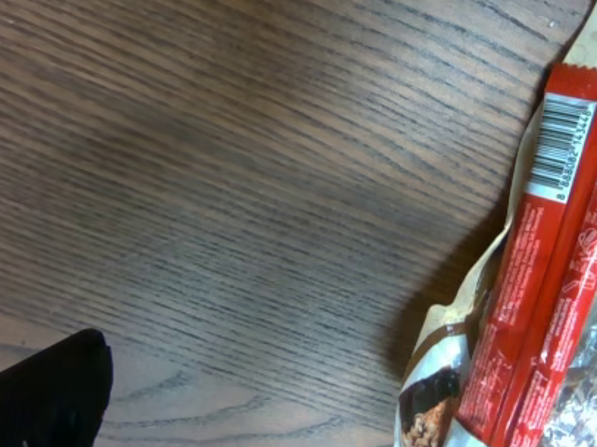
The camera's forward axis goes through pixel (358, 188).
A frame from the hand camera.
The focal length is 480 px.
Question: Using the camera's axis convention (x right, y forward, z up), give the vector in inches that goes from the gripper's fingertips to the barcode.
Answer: (2.6, 2.1, 2.3)

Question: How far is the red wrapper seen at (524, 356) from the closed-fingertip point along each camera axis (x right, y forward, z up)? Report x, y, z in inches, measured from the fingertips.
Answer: (2.1, 2.3, -0.8)

